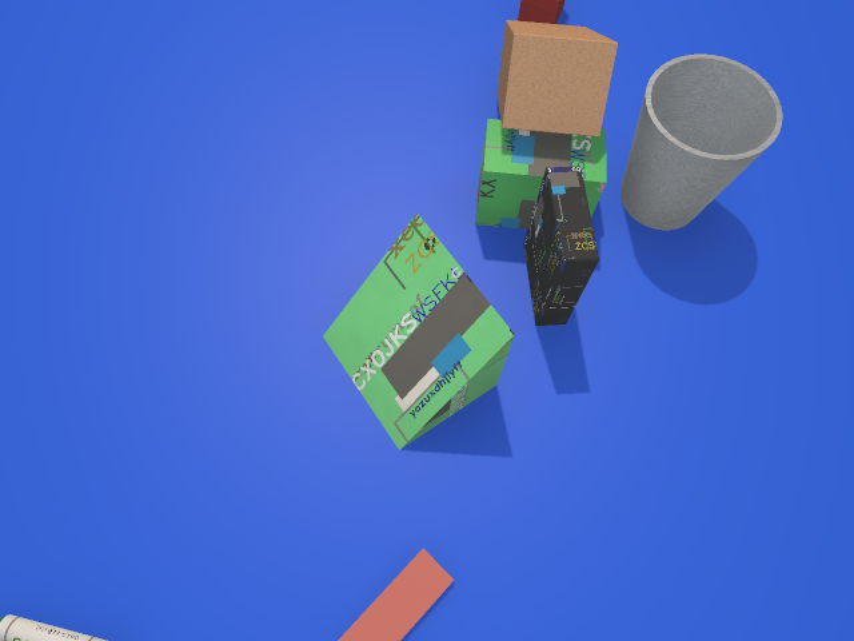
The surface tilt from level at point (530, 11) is 90 degrees.
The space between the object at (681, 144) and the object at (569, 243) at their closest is 45 mm.
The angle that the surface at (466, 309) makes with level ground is 48 degrees.
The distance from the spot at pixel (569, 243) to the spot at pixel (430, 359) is 90 mm.
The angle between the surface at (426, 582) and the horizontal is 0 degrees.
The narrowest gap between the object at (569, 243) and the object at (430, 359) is 40 mm.
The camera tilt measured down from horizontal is 66 degrees.
